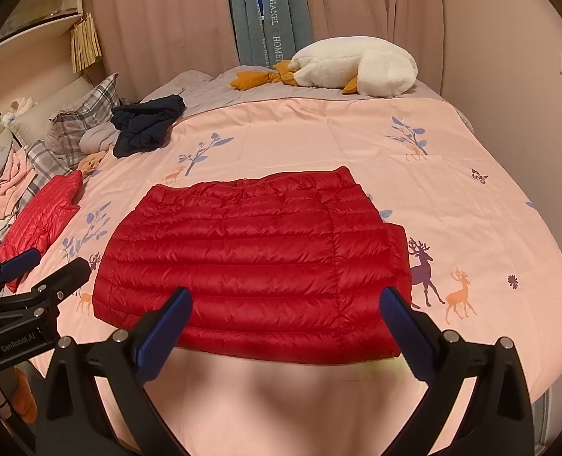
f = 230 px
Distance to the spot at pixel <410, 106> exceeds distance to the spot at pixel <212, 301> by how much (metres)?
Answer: Just about 0.382 m.
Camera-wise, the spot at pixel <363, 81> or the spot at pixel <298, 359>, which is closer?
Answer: The closer one is the spot at pixel <298, 359>.
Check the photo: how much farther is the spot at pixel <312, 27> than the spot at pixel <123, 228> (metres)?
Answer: About 0.616 m further away.
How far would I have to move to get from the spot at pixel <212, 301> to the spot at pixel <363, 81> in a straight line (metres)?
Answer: Straight line: 0.763 m.
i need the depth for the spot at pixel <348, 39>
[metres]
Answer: Somewhere near 0.618 m.
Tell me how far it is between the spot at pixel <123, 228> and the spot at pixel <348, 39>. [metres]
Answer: Roughly 0.926 m.
